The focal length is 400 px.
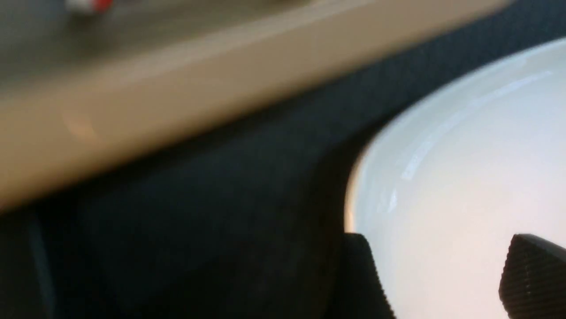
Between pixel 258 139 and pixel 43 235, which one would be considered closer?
pixel 43 235

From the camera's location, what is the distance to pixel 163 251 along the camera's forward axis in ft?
0.513

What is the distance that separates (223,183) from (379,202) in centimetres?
7.6

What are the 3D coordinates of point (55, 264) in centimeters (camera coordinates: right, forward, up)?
(-8.2, 14.3, -3.6)

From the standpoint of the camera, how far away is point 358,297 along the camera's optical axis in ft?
0.288

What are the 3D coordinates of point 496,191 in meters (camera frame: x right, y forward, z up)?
(0.113, 0.215, -0.014)

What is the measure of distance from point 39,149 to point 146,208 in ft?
0.134

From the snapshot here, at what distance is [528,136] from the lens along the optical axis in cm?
22.3

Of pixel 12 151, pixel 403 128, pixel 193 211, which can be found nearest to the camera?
pixel 12 151

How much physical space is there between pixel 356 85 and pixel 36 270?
147 millimetres

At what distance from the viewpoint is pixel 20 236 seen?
137mm

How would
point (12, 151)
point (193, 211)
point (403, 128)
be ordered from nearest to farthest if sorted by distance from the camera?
point (12, 151) → point (193, 211) → point (403, 128)

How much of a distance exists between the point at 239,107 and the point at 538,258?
11.2 cm

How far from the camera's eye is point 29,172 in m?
0.134

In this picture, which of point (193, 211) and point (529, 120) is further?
point (529, 120)

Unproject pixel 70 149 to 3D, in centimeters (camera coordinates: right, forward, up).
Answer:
(-7.4, 13.9, 0.5)

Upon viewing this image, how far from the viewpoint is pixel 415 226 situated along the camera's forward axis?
19.7cm

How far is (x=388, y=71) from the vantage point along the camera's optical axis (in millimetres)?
190

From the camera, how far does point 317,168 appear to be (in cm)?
18.0

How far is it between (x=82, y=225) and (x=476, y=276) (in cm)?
18.3

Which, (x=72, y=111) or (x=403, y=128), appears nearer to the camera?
(x=72, y=111)

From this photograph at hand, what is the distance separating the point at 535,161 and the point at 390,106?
0.098m

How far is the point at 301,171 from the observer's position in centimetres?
17.7
